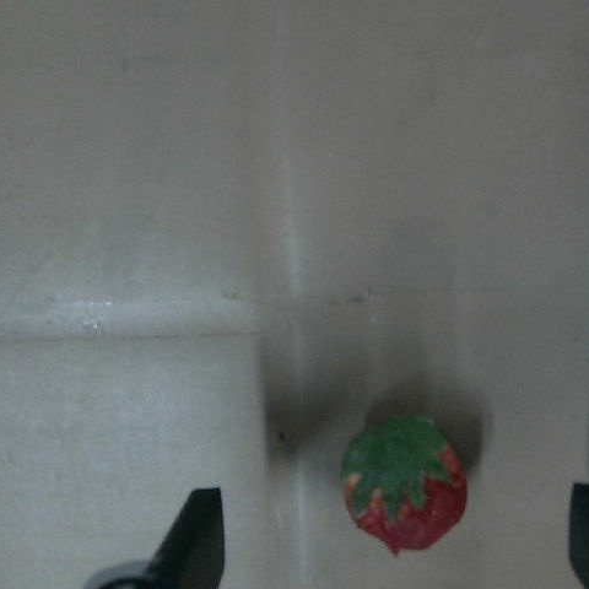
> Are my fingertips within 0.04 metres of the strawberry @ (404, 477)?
Yes
